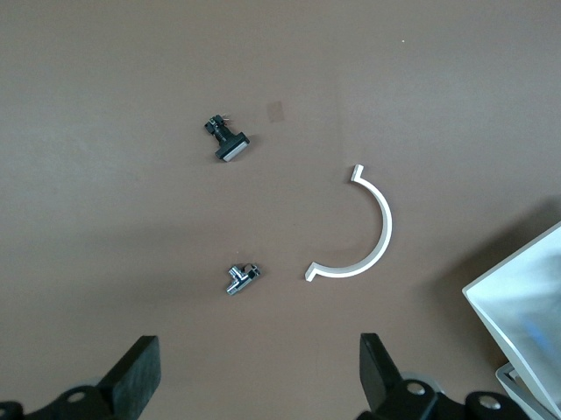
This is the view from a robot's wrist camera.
The left-right offset of the white curved plastic strip at (316,269) with respect to the end effector is 2.4 inches to the right.
The white curved plastic strip at (316,269) has a depth from the camera of 20.6 inches.
